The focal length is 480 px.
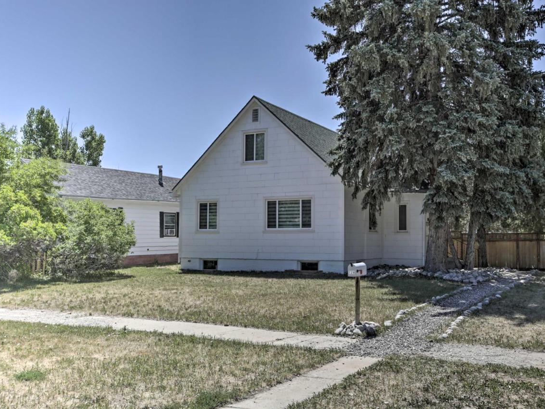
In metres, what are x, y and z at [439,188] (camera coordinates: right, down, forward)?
(5.51, -0.52, 15.75)

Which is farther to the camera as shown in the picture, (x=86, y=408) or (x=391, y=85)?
(x=391, y=85)

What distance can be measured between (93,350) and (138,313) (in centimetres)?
328

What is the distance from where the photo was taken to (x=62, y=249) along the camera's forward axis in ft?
58.0

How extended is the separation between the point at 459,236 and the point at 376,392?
19654mm

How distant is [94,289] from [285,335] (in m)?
8.90

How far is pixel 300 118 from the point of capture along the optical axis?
23.5 m

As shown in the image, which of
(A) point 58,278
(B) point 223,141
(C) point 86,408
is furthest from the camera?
(B) point 223,141

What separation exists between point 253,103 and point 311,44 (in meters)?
3.48

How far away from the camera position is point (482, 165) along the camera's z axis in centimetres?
1551

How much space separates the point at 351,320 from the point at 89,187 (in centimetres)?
1912

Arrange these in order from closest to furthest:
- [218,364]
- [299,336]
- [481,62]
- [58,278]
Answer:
[218,364] < [299,336] < [481,62] < [58,278]

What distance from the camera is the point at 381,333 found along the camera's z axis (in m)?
8.21

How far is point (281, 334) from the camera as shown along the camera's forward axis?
8.25 metres

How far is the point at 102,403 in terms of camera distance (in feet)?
16.2

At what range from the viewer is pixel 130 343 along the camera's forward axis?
7.69 metres

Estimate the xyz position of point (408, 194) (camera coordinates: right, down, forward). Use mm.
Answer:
(6164, -457, 21677)

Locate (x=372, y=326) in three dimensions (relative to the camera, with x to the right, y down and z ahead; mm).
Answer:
(1732, 2104, 8263)

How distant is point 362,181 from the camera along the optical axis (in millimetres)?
17718

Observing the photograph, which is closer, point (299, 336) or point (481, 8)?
point (299, 336)

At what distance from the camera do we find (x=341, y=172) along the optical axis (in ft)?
61.7

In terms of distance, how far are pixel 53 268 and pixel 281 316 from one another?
1152 centimetres

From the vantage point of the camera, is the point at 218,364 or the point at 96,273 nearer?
the point at 218,364
